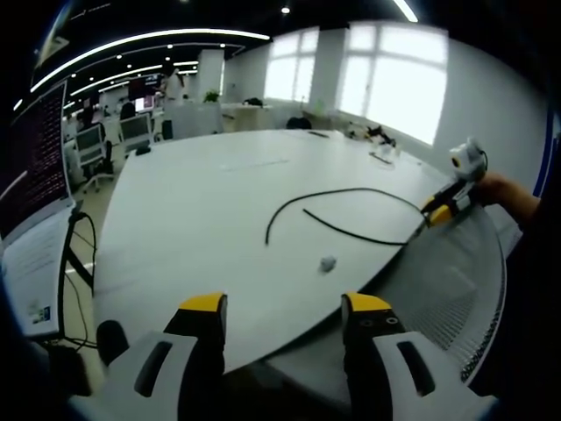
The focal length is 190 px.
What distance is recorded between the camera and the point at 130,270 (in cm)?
26.2

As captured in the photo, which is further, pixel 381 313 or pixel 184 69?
pixel 184 69

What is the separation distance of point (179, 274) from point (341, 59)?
3.272 m

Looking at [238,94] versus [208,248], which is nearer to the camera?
[208,248]

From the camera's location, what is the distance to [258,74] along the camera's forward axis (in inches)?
147.80

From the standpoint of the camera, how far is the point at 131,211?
15.52 inches

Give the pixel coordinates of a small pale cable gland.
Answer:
(327, 261)

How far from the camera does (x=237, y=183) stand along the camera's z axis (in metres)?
0.578

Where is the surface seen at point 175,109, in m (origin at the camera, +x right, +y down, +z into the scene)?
(-0.840, -0.802, 1.102)

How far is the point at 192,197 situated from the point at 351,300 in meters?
0.504

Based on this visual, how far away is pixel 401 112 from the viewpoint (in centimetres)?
181.0

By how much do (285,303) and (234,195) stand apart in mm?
344

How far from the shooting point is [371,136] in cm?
159.7

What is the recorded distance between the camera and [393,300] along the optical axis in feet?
0.918

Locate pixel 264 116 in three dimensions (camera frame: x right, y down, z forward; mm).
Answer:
(-369, -1816, 3168)

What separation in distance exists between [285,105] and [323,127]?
1285mm

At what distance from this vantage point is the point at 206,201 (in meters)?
0.479

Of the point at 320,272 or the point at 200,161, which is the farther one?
the point at 200,161
